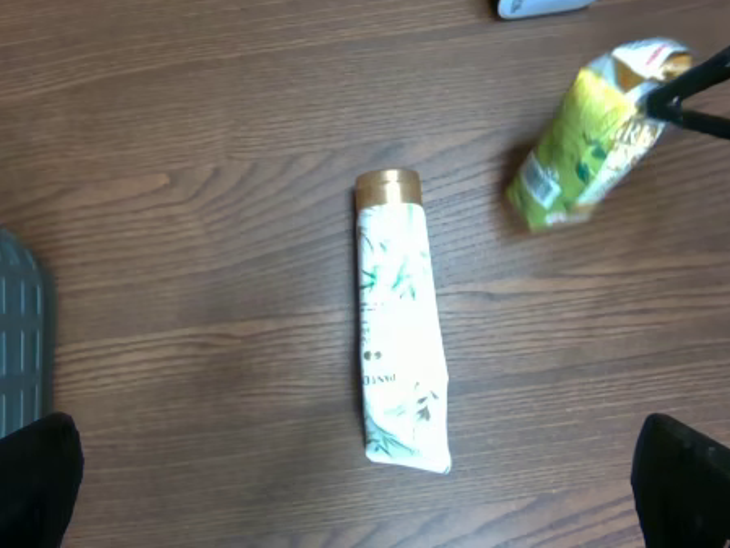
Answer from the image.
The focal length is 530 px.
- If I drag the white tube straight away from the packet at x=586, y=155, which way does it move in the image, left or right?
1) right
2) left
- 2)
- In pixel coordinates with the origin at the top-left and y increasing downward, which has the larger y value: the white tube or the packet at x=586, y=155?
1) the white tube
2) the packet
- 1)
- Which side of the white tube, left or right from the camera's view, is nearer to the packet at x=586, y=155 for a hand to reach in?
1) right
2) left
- 1)
